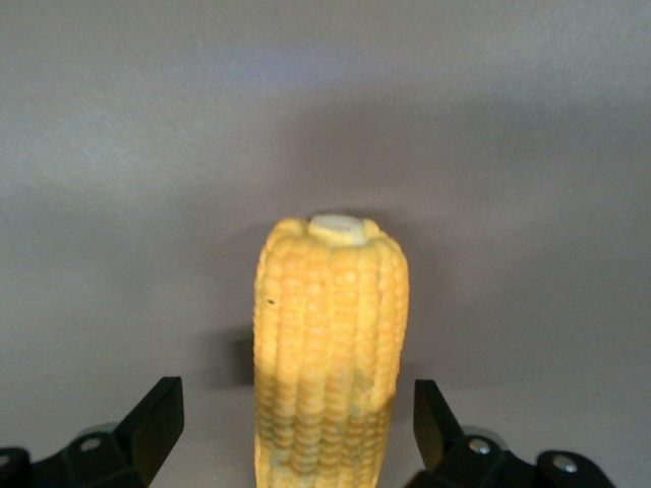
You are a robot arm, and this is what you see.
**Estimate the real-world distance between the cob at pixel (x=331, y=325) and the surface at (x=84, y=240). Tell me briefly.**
The distance is about 11 centimeters.

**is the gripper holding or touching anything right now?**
No, the jaws are open and not visibly touching anything.

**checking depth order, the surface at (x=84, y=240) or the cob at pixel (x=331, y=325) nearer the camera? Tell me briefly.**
Pretty sure it's the cob at pixel (x=331, y=325).

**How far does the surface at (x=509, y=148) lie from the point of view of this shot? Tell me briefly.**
Close to 14 centimeters.

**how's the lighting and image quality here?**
Dim, uneven light, slightly soft and grainy.

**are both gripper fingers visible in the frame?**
Yes, both are visible.

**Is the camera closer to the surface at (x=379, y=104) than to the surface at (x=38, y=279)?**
yes

